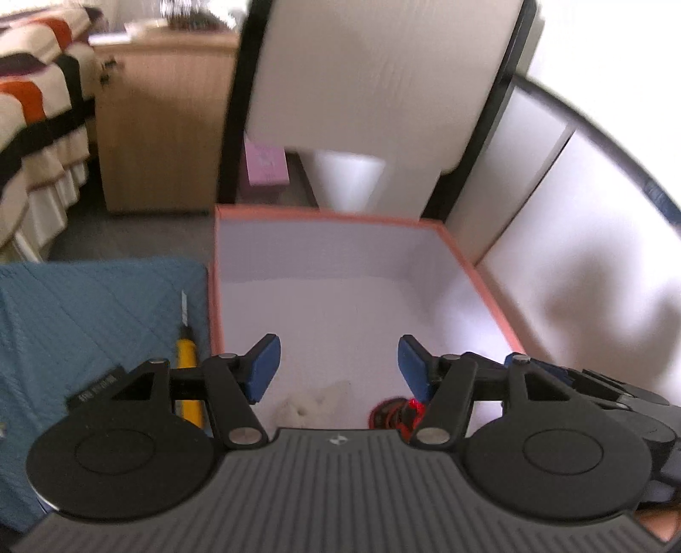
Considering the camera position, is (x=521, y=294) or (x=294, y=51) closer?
(x=294, y=51)

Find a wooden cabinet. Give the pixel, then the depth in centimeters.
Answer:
(157, 127), 70.5 centimeters

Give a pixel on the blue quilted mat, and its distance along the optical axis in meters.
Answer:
(85, 306), 0.289 meters

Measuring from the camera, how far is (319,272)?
426mm

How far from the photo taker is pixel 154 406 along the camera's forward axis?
0.06m

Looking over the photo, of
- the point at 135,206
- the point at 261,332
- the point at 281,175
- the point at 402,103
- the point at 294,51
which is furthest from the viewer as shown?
the point at 281,175

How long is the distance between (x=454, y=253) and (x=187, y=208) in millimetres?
872

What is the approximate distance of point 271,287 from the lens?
404 mm

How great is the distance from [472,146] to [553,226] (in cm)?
15.6

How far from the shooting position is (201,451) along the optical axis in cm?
5.1

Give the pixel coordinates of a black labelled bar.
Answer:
[96, 389]

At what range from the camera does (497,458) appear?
4.9cm

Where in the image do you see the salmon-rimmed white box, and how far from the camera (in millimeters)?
(330, 217), 368 millimeters

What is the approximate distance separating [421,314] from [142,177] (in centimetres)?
86.4

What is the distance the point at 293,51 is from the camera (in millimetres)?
240

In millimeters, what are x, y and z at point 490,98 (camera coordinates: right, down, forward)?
(197, -221, 346)

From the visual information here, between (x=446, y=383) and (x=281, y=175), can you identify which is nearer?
(x=446, y=383)

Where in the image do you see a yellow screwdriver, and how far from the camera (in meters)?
(187,353), 0.289 meters

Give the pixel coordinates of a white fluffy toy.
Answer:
[313,402]

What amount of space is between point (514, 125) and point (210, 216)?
953 mm

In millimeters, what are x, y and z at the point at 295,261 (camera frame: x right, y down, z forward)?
(-57, -5, 396)

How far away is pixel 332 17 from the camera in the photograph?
0.23 meters

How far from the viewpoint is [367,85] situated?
0.29 metres
